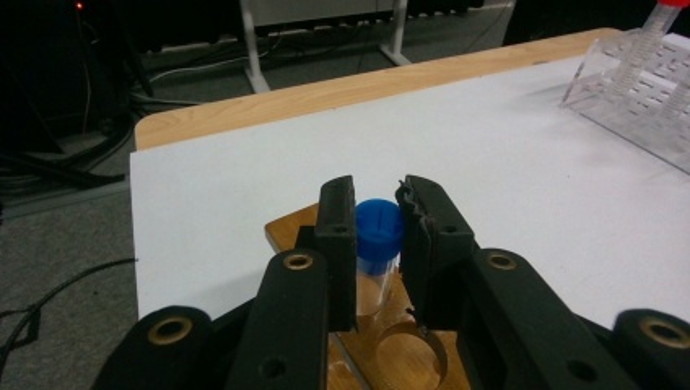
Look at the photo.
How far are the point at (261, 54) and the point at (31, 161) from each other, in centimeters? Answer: About 114.3 centimeters.
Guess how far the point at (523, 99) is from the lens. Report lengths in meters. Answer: About 0.404 meters.
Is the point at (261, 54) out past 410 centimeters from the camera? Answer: No.
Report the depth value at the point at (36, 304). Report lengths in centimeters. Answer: About 87.8 centimeters.
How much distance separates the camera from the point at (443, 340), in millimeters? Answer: About 114 millimeters.
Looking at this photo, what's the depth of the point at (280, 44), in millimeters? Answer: About 1989 millimeters.
